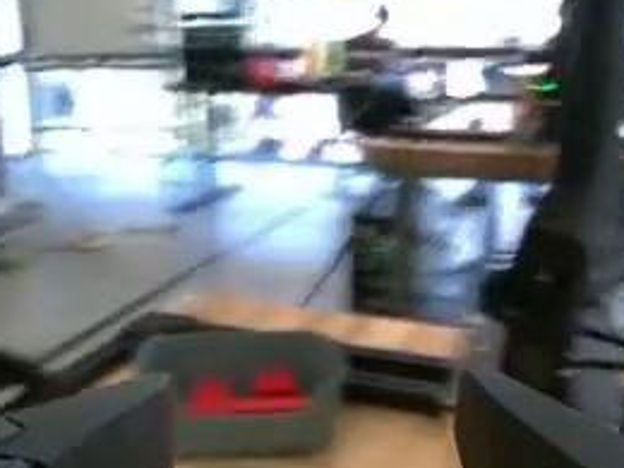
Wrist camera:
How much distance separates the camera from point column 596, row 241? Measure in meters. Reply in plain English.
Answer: The camera sees point column 596, row 241 at a depth of 0.55 m.
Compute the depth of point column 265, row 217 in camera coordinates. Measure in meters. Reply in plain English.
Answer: Point column 265, row 217 appears at a camera distance of 4.44 m.
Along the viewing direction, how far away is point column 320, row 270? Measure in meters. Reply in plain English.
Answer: The estimated depth of point column 320, row 270 from the camera is 3.57 m.
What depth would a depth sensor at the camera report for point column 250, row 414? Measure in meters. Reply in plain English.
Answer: As far as I can tell, point column 250, row 414 is 0.56 m from the camera.
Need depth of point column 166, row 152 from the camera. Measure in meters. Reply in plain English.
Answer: Seen from the camera, point column 166, row 152 lies at a depth of 4.70 m.
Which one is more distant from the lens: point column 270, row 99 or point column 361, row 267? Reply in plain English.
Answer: Of point column 270, row 99 and point column 361, row 267, the more remote from the camera is point column 270, row 99.
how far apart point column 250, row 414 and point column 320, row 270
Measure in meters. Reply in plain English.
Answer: The estimated distance from point column 320, row 270 to point column 250, row 414 is 3.01 m.
